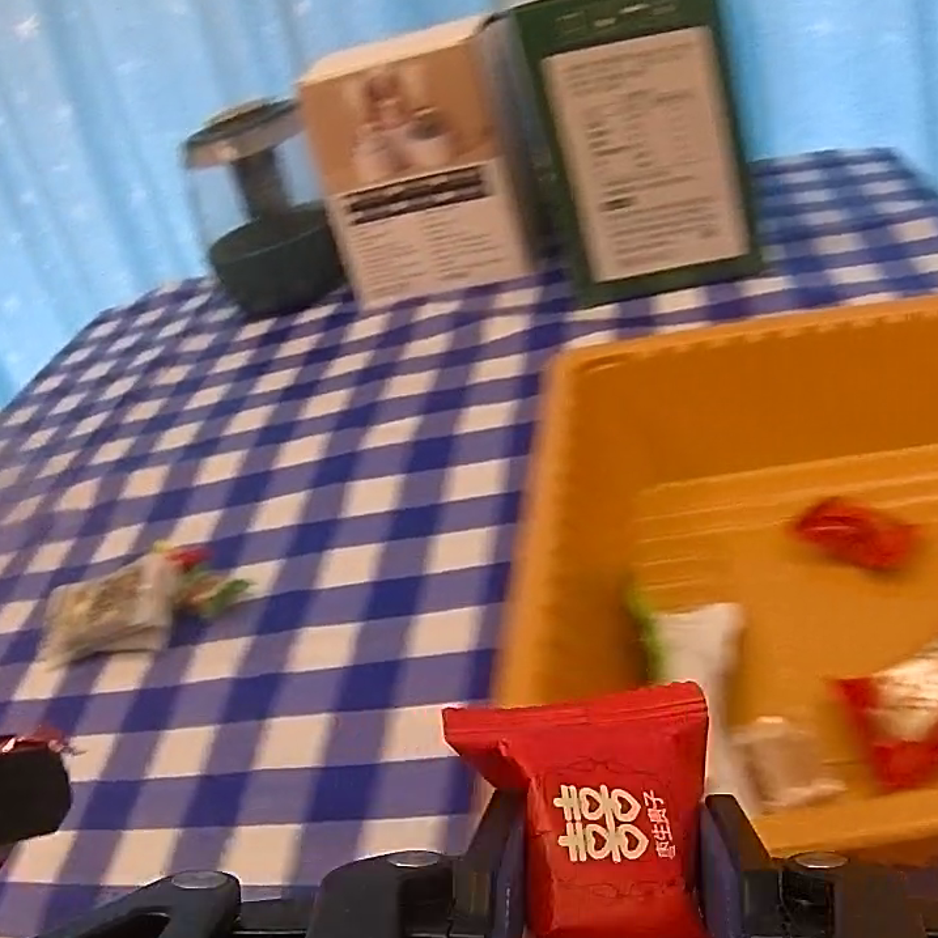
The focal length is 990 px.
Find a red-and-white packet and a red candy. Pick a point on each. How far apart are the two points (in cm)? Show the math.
Red-and-white packet: pixel (937, 707), depth ≈ 29.6 cm
Red candy: pixel (858, 530), depth ≈ 38.5 cm
Gap across the image ≈ 6.0 cm
Depth gap = 38.5 - 29.6 = 8.9 cm
Straight-line distance = sqrt(gap across the image^2 + depth gap^2) = sqrt(6.0^2 + 8.9^2) = 10.7 cm
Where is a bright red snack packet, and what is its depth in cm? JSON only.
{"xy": [607, 831], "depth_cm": 13.2}
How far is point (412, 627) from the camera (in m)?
0.42
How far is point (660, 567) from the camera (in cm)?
41.9
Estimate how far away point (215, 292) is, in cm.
84.5
